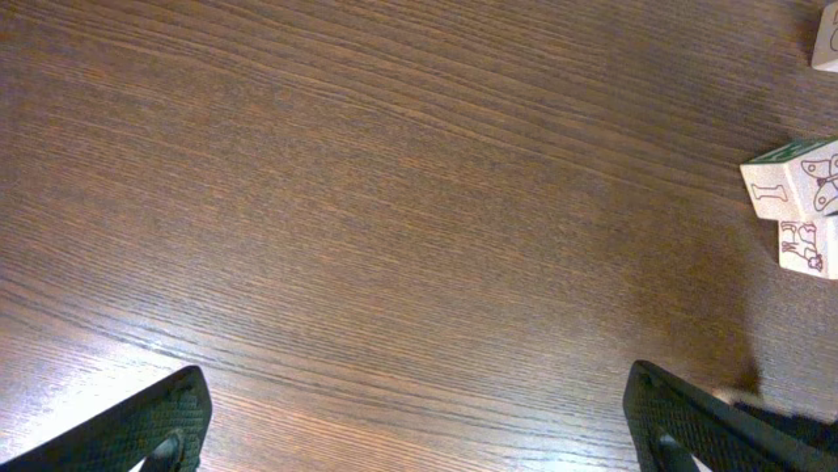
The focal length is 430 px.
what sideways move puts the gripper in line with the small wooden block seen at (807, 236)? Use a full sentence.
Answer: The left/right gap between the gripper fingers and the small wooden block seen at (807, 236) measures 18.9 centimeters to the right.
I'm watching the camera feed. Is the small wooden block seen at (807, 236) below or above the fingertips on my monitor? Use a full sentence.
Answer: In the frame, the small wooden block seen at (807, 236) is above the fingertips.
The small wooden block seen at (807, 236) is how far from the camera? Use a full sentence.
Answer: The distance between the camera and the small wooden block seen at (807, 236) comes out to 20.5 centimeters.
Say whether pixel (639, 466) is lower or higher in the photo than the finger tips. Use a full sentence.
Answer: Pixel (639, 466) is lower in the photo.
